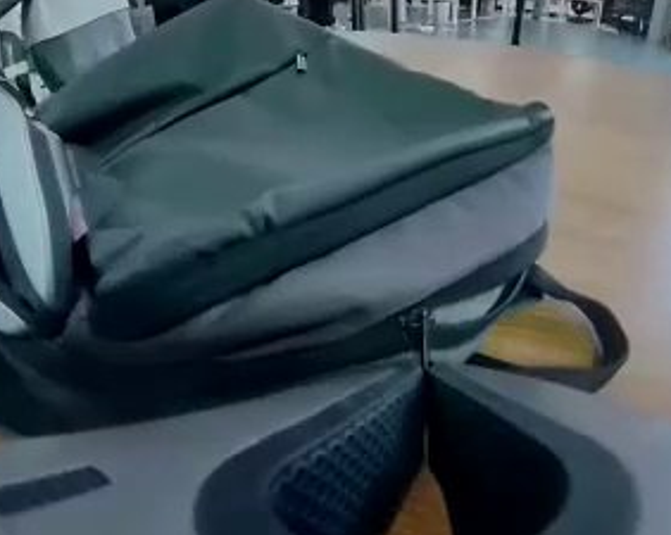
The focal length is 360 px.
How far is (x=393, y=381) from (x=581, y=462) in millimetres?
52

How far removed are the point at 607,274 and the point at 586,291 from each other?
23 mm

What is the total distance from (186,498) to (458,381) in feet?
0.223

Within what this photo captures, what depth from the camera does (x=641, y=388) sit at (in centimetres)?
12.9

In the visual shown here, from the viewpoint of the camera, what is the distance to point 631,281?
17.1 centimetres

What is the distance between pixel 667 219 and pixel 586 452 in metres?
0.259

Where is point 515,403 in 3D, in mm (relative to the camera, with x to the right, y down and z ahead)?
(40, 33, 77)

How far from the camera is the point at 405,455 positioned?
103mm

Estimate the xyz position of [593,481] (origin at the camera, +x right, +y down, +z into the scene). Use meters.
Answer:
(0.040, 0.038, 0.048)

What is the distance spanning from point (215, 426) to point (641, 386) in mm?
173

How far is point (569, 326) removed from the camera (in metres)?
0.162

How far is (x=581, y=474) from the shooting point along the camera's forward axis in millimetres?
51

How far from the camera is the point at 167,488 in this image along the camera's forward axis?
0.057 m

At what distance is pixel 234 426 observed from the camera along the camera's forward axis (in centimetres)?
7.6

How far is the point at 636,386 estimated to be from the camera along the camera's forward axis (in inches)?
5.13

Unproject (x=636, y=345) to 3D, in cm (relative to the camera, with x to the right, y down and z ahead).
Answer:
(14.7, 4.7, 14.4)

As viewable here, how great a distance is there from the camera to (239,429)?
0.076 meters
